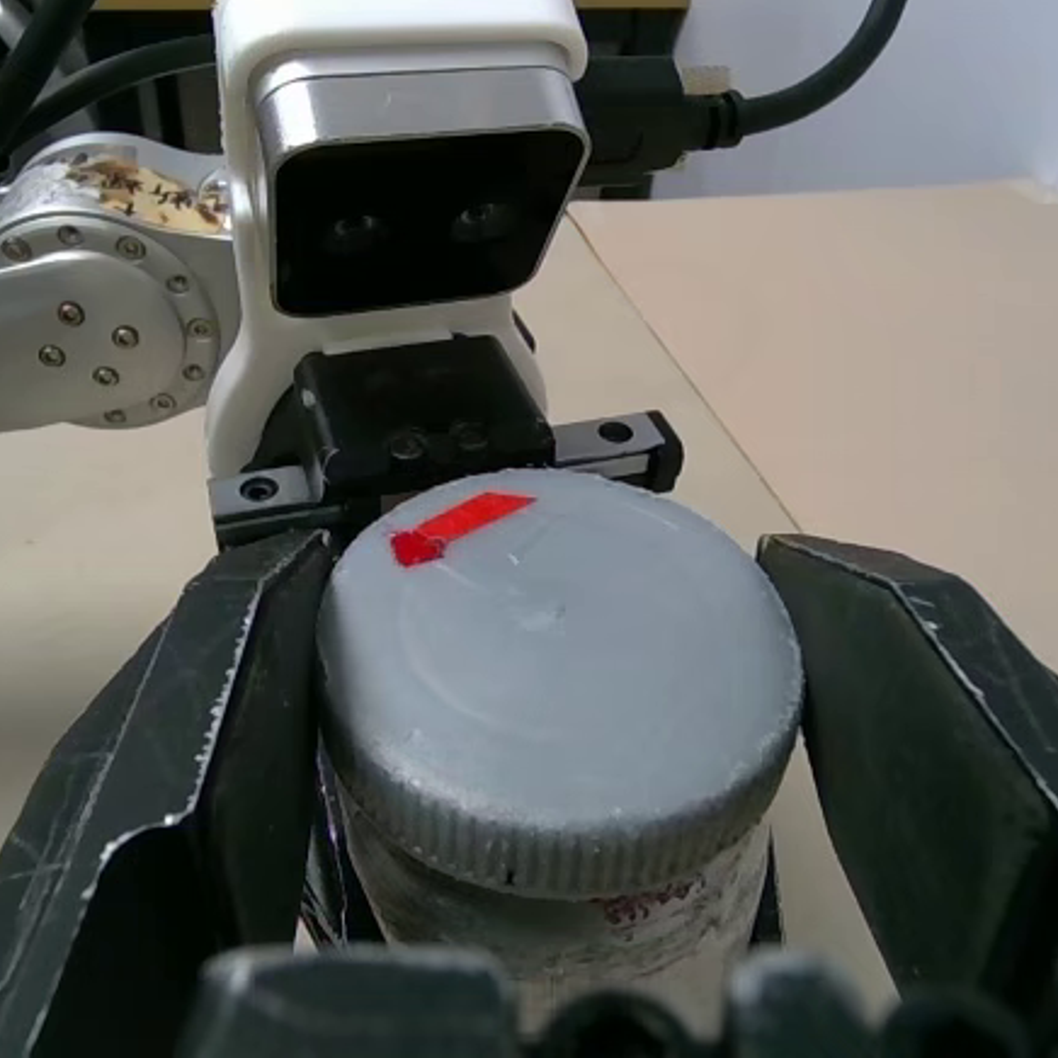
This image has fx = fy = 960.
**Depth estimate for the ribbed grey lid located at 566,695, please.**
8.5 centimeters.

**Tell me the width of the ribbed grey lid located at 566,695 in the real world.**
4.3 centimeters.

